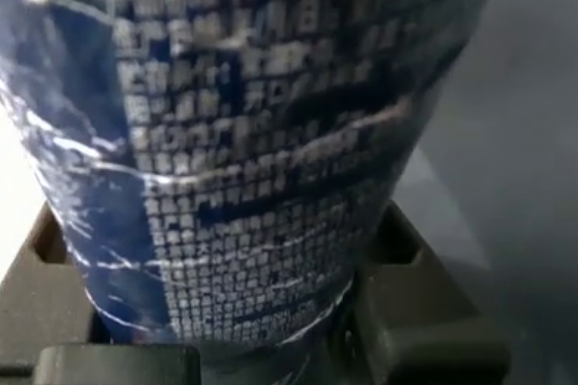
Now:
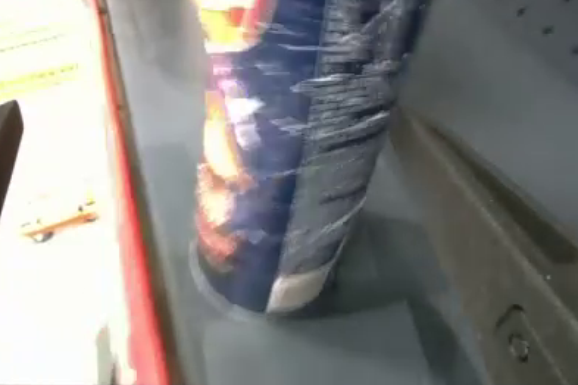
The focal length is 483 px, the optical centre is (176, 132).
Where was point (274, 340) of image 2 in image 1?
out of view
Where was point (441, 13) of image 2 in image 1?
out of view
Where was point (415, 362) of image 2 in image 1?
out of view
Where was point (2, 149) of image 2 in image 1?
on the gripper
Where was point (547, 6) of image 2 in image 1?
out of view
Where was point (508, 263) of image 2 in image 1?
on the gripper
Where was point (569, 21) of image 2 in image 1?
out of view
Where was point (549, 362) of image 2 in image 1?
on the gripper
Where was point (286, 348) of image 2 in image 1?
out of view
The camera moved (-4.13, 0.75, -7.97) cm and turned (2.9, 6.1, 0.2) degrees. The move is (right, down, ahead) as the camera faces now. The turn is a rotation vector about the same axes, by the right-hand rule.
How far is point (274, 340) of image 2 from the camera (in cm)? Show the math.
In image 1: out of view, so can't triangulate
Depth by eye ≈ 21.7 cm
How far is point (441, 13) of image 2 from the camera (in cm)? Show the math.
In image 1: out of view, so can't triangulate
Depth by eye ≈ 36.7 cm
